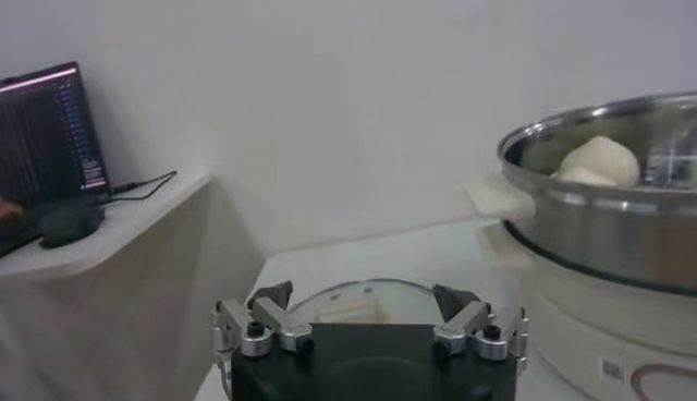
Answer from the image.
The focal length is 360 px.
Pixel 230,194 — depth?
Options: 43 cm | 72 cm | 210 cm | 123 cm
72 cm
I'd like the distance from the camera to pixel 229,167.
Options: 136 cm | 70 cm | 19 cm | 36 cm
70 cm
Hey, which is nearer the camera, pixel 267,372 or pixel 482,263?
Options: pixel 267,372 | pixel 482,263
pixel 267,372
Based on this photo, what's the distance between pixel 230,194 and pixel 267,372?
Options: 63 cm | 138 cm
63 cm
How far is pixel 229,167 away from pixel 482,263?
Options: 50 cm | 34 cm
50 cm
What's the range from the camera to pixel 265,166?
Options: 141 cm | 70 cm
70 cm
